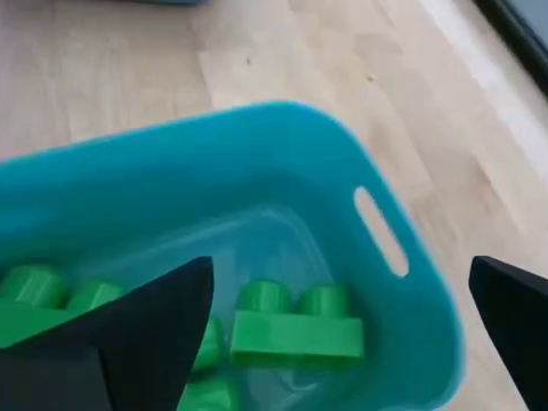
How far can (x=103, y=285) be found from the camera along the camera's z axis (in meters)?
0.182

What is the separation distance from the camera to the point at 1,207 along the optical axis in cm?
15.9

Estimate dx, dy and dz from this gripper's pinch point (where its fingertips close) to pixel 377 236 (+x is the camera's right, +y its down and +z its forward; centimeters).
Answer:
(3.2, -0.3, 7.8)

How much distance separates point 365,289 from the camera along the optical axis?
0.193m

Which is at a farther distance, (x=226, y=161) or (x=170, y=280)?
(x=226, y=161)

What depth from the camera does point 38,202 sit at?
16.5 cm

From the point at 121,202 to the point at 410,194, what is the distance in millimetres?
185

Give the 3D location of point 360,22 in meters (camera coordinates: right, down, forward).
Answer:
(0.080, -0.169, 0.336)

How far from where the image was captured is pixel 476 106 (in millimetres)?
306

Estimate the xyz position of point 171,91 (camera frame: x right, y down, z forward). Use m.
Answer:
(-0.072, -0.081, 0.271)

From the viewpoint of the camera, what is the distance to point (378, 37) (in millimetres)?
330

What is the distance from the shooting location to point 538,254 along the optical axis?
247 mm

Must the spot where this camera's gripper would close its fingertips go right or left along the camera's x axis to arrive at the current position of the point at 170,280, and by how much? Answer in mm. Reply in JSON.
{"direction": "left", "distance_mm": 44}

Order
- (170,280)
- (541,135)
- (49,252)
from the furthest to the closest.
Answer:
(541,135)
(49,252)
(170,280)

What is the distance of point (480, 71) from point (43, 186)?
351mm

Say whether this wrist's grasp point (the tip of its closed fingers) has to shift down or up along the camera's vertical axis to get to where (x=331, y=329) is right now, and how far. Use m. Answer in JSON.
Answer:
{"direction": "down", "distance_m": 0.041}

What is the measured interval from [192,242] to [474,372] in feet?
0.596

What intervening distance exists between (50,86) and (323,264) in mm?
215

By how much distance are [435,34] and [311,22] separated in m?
0.123

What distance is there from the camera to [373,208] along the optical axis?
0.611 ft

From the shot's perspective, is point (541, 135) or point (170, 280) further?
point (541, 135)

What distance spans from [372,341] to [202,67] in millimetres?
225

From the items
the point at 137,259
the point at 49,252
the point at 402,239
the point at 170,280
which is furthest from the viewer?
the point at 137,259

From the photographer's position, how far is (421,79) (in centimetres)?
31.3

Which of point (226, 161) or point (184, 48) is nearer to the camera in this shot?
point (226, 161)

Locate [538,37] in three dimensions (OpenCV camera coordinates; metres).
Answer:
(0.255, -0.163, 0.334)

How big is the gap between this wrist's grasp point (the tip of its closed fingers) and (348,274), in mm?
103
